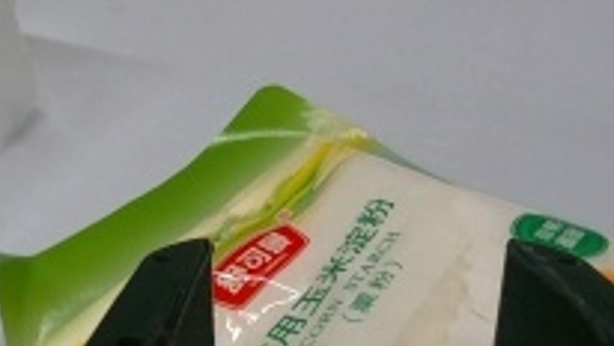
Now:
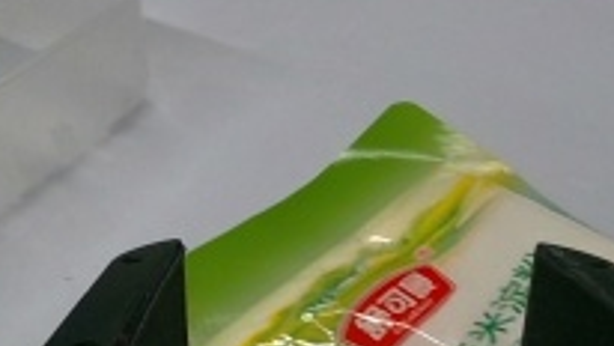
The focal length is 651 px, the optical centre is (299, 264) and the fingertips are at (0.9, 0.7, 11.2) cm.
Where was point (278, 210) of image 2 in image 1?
[154, 194]
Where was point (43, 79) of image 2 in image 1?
out of view
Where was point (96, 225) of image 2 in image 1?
out of view
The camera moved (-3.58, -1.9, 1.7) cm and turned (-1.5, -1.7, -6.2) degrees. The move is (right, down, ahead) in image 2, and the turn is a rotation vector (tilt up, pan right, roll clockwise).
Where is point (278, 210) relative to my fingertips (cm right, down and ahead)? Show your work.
Same point in image 1: (154, 194)
Lens distortion: small
With the camera's turn undone = (154, 194) rotated by (1.5, 1.7, 6.2) degrees = (183, 163)
Parallax in x = 183 - 278 = -95 px
Pixels from centre = 183 - 299 = -116 px
Depth = (focal length · move right - pixels from centre · move ahead) / parallax = (651 · (-3.58) - (-116) · 1.7) / (-95) = (-2330.58 - (-197.2)) / (-95) = -2133.38 / (-95) = 22.5 cm
Right of the camera = (x - centre x) · depth / focal length = (278 - 299) · 22.5 / 651 = -0.7 cm
Down from the camera = (y - centre y) · depth / focal length = (210 - 264) · 22.5 / 651 = -1.9 cm
Offset = (right, down, depth) - fingertips = (-0.7, -1.9, 22.5) - (0.9, 0.7, 11.2) = (-1.6, -2.6, 11.3) cm
If I closed now, would that point be between the fingertips? no
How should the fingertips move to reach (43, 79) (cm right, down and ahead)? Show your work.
Same point in image 1: out of view, so can't triangulate
Estimated depth ≈ 22.1 cm
Right of the camera ≈ -8.8 cm
Down from the camera ≈ -6.4 cm
Offset = (right, down, depth) - fingertips = (-8.8, -6.4, 22.1) - (0.9, 0.7, 11.2) = (-9.7, -7.1, 10.9) cm
If I closed now, would that point be between the fingertips? no
